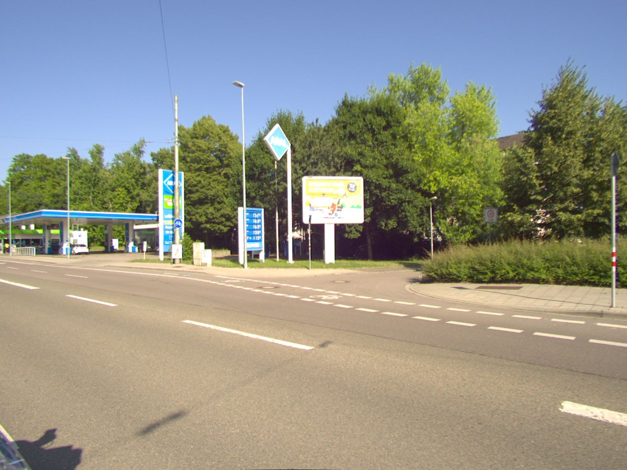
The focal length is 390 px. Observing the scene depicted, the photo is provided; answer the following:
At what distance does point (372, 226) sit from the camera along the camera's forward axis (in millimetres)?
30959

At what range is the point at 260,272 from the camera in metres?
21.4

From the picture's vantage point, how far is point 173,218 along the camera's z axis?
2973cm

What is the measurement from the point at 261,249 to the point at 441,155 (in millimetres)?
13678

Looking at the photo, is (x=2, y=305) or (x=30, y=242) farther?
(x=30, y=242)

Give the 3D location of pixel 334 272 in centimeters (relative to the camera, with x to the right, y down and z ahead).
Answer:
(114, 201, 2175)

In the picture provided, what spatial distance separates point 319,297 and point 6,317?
743 centimetres

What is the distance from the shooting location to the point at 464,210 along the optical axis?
29728 millimetres

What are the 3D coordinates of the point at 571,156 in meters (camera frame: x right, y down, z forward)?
(10.05, -2.96, 15.74)

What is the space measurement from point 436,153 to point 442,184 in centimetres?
219

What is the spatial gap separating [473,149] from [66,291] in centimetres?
2495

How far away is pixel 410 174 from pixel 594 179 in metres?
11.2

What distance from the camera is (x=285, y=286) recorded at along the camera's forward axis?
14633 millimetres

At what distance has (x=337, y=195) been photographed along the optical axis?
24.5 metres

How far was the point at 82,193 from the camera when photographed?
77464 mm

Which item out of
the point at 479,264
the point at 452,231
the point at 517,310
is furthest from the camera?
the point at 452,231

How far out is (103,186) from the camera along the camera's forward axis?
7733 centimetres

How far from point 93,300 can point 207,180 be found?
108ft

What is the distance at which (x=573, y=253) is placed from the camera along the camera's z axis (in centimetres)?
1247

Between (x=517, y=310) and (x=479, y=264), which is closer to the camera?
(x=517, y=310)

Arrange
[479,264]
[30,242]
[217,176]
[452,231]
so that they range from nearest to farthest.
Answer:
1. [479,264]
2. [452,231]
3. [217,176]
4. [30,242]

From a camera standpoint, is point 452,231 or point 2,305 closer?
point 2,305

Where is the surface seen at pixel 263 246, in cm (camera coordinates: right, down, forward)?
(-322, 75, 2497)
